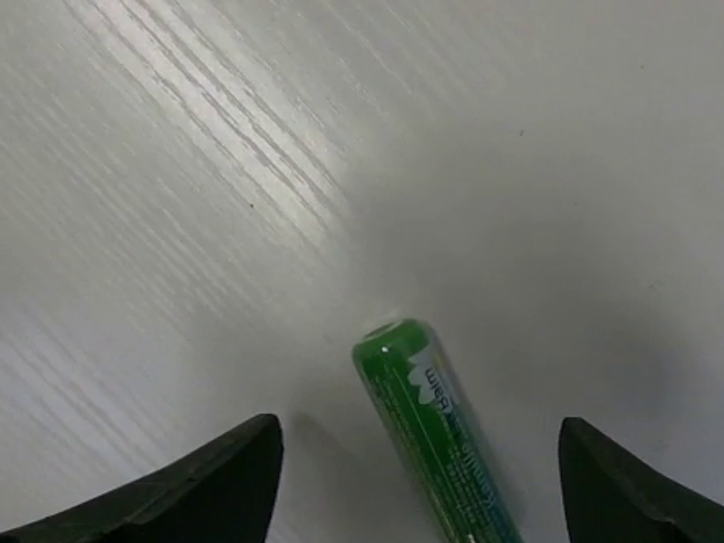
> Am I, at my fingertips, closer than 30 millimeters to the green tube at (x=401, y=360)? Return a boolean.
true
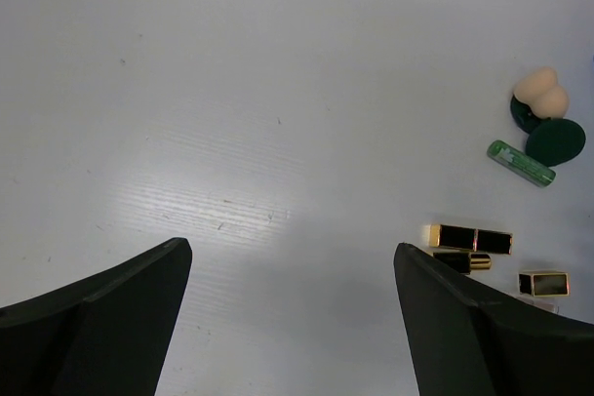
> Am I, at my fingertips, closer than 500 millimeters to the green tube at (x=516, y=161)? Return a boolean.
true
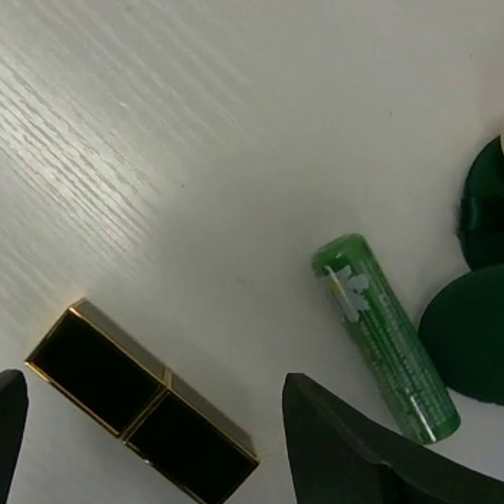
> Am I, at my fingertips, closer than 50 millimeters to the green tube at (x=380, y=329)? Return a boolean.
false
